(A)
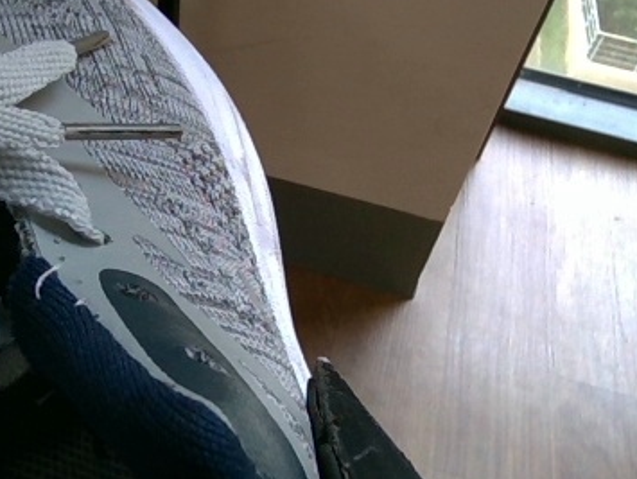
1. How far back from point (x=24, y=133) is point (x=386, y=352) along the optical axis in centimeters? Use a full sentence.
In this image, point (x=386, y=352) is behind point (x=24, y=133) by roughly 61.0 centimeters.
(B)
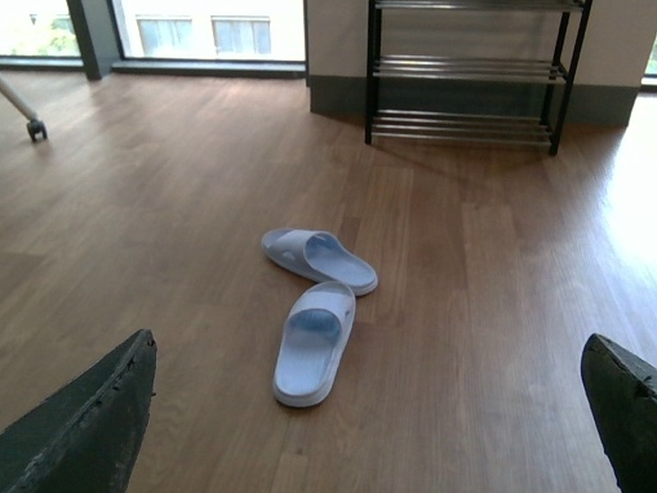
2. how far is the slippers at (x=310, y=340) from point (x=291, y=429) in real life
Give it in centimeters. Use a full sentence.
The slippers at (x=310, y=340) lie at a distance from point (x=291, y=429) of about 13.2 centimeters.
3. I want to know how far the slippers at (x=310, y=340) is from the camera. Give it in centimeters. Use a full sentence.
The range from the camera to the slippers at (x=310, y=340) is 75.8 centimeters.
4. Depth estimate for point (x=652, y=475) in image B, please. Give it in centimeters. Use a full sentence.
The z-distance from the camera to point (x=652, y=475) in image B is 8.2 centimeters.
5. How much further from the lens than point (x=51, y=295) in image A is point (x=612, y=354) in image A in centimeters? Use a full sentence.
The difference in camera distance, point (x=612, y=354) in image A minus point (x=51, y=295) in image A, is 69.4 centimeters.
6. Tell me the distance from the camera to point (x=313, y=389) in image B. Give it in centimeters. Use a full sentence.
The camera's distance to point (x=313, y=389) in image B comes out to 68.9 centimeters.
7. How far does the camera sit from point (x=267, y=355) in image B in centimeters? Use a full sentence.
The distance from the camera to point (x=267, y=355) in image B is 78.0 centimeters.
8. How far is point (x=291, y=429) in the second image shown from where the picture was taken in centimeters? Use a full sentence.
Point (x=291, y=429) in the second image shown appears at a camera distance of 67.5 centimeters.
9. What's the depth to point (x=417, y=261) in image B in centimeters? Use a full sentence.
The distance between the lens and point (x=417, y=261) in image B is 96.2 centimeters.
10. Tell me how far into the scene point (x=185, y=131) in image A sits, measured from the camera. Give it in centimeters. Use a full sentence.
The photo places point (x=185, y=131) in image A at a depth of 12.1 centimeters.
